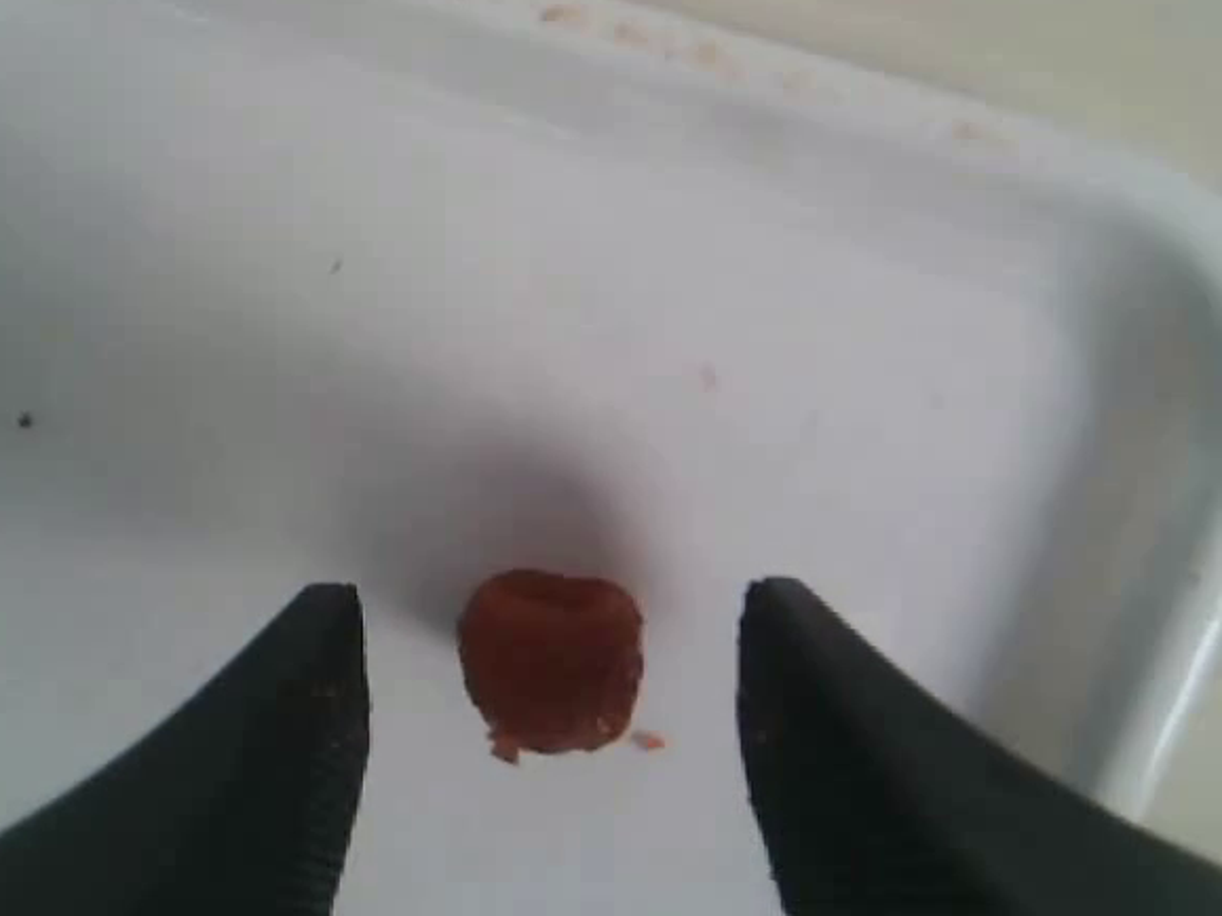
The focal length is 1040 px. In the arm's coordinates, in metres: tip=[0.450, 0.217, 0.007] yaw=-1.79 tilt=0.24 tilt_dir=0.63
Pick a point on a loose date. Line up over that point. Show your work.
Loose date: pixel (549, 657)
Where the gripper would land: (564, 637)
Gap right in the image ~ -0.002 m
Gap up in the image ~ -0.002 m
Image right, in the arm's axes = (cos(yaw), sin(yaw)) = (cos(-1.79), sin(-1.79)) = (-0.217, -0.976)
Image up, in the arm's axes = (-sin(yaw), cos(yaw)) = (0.976, -0.217)
Move = gap right * image right + gap up * image up = -0.002 * (-0.217, -0.976) + (-0.002) * (0.976, -0.217) = (-0.002, 0.002) m
Goal = tip + move = (0.450, 0.217) + (-0.002, 0.002) = (0.448, 0.219) m
Length of the move = sqrt((-0.002)**2 + 0.002**2) = 0.003 m
Lined up before moving (within 0.02 m)? 0.003 < 0.02, so yes
